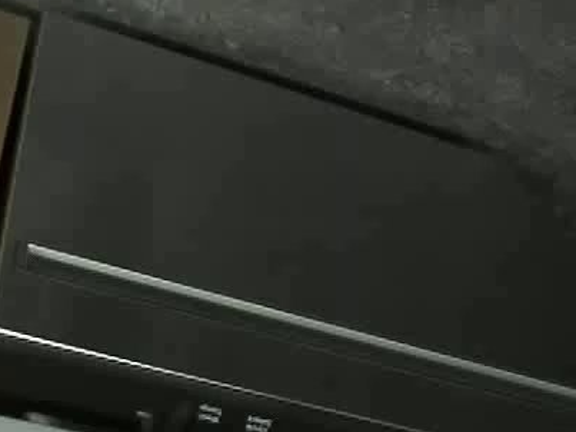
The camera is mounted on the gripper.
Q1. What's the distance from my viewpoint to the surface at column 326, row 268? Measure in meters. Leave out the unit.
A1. 0.80

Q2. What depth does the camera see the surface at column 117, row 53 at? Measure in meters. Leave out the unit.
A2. 1.13

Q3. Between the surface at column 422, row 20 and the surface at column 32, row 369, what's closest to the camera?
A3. surface at column 32, row 369

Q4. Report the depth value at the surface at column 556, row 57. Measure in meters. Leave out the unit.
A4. 1.43

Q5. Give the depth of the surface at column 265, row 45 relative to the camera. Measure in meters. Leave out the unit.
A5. 1.35

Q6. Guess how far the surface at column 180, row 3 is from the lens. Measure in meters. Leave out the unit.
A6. 1.31

